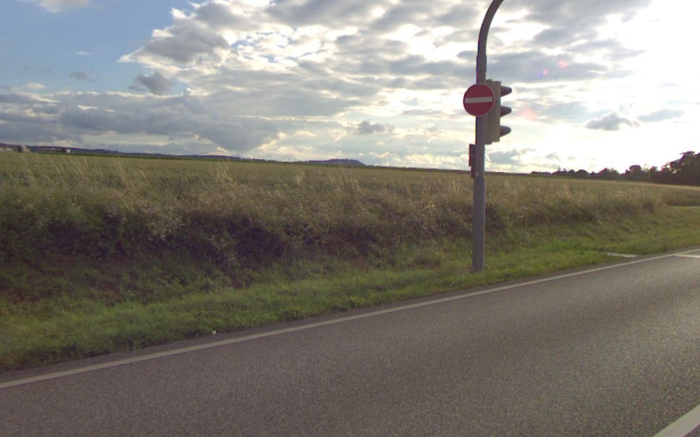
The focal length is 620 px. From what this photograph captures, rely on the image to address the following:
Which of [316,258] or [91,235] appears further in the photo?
[316,258]

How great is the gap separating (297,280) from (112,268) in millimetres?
3215

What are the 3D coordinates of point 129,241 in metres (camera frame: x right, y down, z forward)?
(-3.67, 0.37, 10.05)

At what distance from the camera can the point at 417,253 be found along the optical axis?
12.7 meters

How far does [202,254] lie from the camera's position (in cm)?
1091

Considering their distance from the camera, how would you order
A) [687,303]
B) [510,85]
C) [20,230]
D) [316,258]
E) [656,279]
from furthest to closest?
[316,258]
[510,85]
[656,279]
[20,230]
[687,303]

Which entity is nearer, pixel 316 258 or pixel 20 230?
pixel 20 230

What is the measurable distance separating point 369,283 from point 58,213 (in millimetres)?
5016

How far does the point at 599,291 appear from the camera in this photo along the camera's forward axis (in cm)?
908

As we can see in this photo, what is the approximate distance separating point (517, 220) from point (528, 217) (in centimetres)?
83

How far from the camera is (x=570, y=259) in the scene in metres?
12.3

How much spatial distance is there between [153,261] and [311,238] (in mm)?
3696

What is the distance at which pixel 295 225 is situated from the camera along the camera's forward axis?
12414 millimetres

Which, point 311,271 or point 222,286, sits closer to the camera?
point 222,286

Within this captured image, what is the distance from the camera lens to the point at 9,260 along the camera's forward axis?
8805 millimetres

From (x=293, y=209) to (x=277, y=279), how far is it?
2.45m

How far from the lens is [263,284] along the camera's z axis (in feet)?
29.3

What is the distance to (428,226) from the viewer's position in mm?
15654

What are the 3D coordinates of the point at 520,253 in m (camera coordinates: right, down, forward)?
(3.80, 0.74, 14.39)

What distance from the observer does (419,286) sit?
8.97 metres

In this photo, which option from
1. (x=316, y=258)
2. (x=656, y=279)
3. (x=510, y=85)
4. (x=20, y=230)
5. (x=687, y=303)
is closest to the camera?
(x=687, y=303)

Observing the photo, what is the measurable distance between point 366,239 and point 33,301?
7.39 metres

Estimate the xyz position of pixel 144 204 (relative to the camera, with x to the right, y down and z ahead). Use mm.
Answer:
(-3540, -230, 10363)
